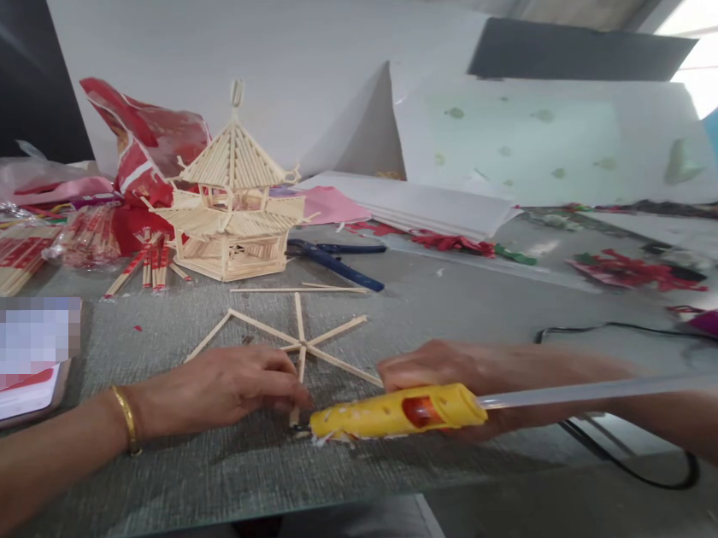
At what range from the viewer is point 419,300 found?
0.429 m

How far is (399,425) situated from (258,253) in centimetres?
32.9

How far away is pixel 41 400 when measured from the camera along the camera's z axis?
141 mm

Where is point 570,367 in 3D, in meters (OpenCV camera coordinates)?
(0.115, 0.077, 0.221)

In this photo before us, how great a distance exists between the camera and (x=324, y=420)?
7.42 inches

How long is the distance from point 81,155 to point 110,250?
580mm

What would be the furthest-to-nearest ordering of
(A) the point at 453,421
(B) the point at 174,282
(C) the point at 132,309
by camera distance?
(B) the point at 174,282 > (C) the point at 132,309 > (A) the point at 453,421

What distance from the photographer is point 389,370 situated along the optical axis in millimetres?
221

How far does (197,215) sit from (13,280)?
10.17 inches

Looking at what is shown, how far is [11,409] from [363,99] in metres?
1.129

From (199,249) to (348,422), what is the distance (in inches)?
13.79

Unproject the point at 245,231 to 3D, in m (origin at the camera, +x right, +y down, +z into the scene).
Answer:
(-0.126, -0.058, 0.288)

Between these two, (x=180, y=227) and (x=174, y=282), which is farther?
(x=174, y=282)

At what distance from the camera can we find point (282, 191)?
2.492 feet

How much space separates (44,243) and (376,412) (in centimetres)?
49.6

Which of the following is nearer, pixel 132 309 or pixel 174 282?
pixel 132 309

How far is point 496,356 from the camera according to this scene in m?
0.215

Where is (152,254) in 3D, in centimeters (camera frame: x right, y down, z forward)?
(-30.9, -2.9, 33.8)

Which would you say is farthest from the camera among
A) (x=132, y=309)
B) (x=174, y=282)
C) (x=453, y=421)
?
(x=174, y=282)

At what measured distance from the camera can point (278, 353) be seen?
0.216m

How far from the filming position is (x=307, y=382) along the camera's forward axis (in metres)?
0.254

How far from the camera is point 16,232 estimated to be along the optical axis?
0.259 m
